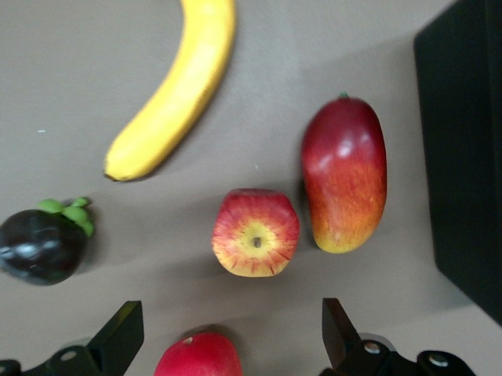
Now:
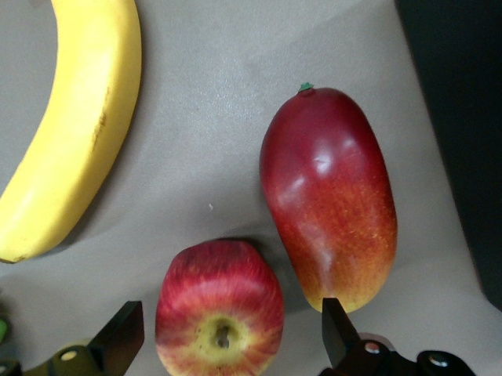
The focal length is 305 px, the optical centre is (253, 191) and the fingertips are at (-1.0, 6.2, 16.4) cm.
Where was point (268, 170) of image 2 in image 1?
[309, 145]
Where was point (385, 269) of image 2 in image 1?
[373, 225]
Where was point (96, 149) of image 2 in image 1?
[194, 111]
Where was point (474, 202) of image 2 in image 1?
[441, 192]
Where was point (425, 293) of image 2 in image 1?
[395, 255]
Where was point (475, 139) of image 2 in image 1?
[449, 149]
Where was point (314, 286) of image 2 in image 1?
[324, 229]
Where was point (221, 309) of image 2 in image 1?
[261, 219]
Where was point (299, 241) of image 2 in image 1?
[321, 196]
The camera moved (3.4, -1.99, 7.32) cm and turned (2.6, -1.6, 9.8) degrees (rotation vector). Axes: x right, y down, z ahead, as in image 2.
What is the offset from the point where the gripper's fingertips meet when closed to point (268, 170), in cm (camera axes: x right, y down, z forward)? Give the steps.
In image 1: (309, 145)
Lens distortion: small
Corrected for the turn = (309, 145) rotated by (-2.6, 1.6, -9.8) degrees = (310, 149)
Shift in x = 310 - 268 = 42 px
Pixels from centre = 310 - 253 = 57 px
Depth = (focal length * move right - pixels from centre * move ahead) / shift = (305 * 3.4 - 57 * 7.32) / 42 = (1037 - 417.24) / 42 = 619.76 / 42 = 14.8 cm
Right of the camera = (x - centre x) * depth / focal length = (268 - 253) * 14.8 / 305 = 0.7 cm
Down from the camera = (y - centre y) * depth / focal length = (170 - 191) * 14.8 / 305 = -1.0 cm
From the fingertips = (right, down, depth) - fingertips = (0.7, -1.0, 14.8) - (-1.0, 6.2, 16.4) = (1.7, -7.2, -1.6) cm
Between the fingers? no
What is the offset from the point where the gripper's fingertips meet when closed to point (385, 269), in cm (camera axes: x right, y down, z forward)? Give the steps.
In image 1: (373, 225)
Lens distortion: small
Corrected for the turn = (373, 225) rotated by (-2.6, 1.6, -9.8) degrees = (389, 217)
Shift in y = 217 - 269 = -52 px
Pixels from centre = 217 - 191 = 26 px
Depth = (focal length * move down - pixels from centre * move ahead) / shift = (305 * (-1.99) - 26 * 7.32) / (-52) = (-606.95 - 190.32) / (-52) = -797.27 / (-52) = 15.3 cm
Right of the camera = (x - centre x) * depth / focal length = (385 - 253) * 15.3 / 305 = 6.6 cm
Down from the camera = (y - centre y) * depth / focal length = (269 - 191) * 15.3 / 305 = 3.9 cm
From the fingertips = (right, down, depth) - fingertips = (6.6, 3.9, 15.3) - (-1.0, 6.2, 16.4) = (7.6, -2.3, -1.1) cm
Between the fingers? no
